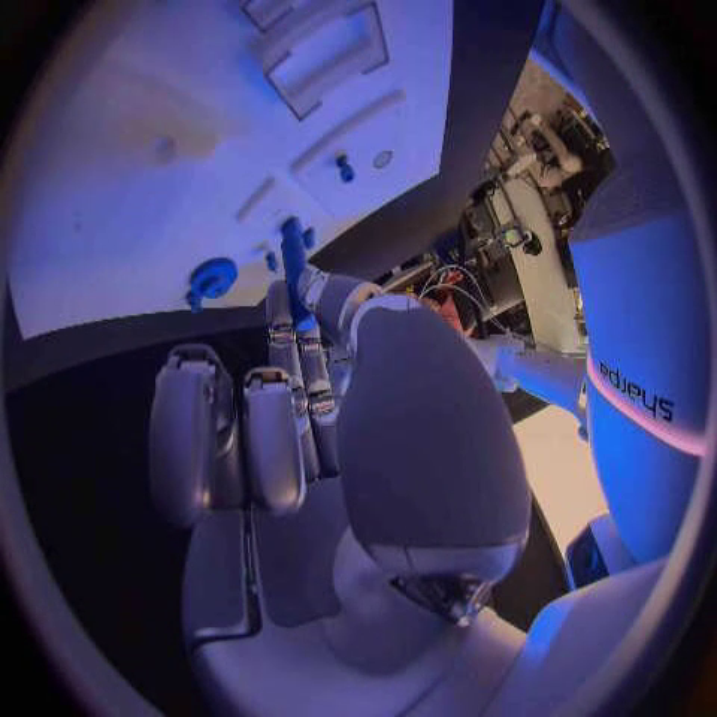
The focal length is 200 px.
> Give me the depth of the point at (x=332, y=160). Report lengths in centimeters.
About 15.4 centimetres
> Tell which is farther away: the point at (x=266, y=269) or the point at (x=217, y=293).
The point at (x=266, y=269)
> Along the viewing direction, how far away is the point at (x=435, y=232) (centimeters)?
About 50.4 centimetres
> How far does the point at (x=190, y=239) lie from the point of view of this shot (centimeters)?
About 14.2 centimetres
> depth of the point at (x=347, y=171)
Report lengths in centimeters.
About 15.4 centimetres
> I want to know how far the point at (x=321, y=174) is from the camera. Report lengths in centimeters.
About 16.4 centimetres
